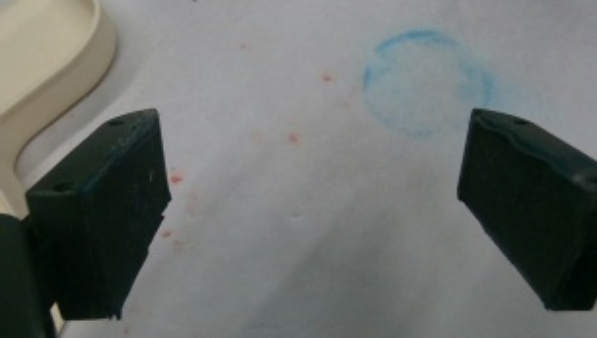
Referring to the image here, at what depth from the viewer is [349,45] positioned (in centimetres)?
17.1

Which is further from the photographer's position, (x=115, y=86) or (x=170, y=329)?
(x=115, y=86)

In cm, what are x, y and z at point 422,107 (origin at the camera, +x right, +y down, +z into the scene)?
(4.5, -2.2, 15.2)

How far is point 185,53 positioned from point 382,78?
8.7cm

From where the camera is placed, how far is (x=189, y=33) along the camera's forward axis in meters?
0.191

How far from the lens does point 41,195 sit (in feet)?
0.234

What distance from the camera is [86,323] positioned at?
13.6 cm

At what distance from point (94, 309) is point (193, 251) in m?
0.063

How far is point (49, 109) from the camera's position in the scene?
0.566 feet

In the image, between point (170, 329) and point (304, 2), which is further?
point (304, 2)

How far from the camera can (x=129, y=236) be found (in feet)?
0.285

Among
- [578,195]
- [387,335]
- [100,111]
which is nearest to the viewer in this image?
[578,195]

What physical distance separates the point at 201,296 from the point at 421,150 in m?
0.087

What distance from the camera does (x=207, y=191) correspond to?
151 millimetres

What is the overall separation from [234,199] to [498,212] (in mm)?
87

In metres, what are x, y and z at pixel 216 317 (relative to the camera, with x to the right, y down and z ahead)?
(-0.025, 0.046, 0.130)

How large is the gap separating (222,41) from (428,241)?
120 mm

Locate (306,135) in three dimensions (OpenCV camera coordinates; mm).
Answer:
(3, -12, 155)

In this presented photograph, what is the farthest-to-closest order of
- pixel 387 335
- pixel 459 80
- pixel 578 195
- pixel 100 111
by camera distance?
1. pixel 100 111
2. pixel 459 80
3. pixel 387 335
4. pixel 578 195

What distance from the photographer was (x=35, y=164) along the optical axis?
0.171 meters

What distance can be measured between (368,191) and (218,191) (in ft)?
0.172

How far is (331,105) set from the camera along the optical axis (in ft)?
0.522

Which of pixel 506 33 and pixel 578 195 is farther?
pixel 506 33
